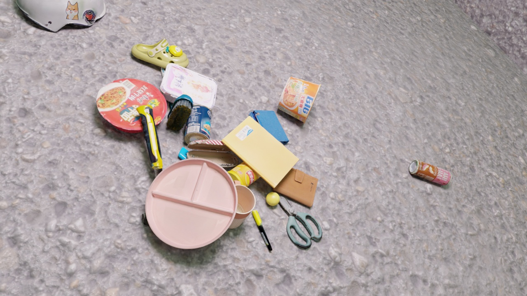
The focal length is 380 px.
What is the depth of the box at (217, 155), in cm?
110.6
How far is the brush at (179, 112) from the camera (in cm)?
111.1
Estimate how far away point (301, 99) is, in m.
1.268
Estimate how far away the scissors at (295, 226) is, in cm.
112.0
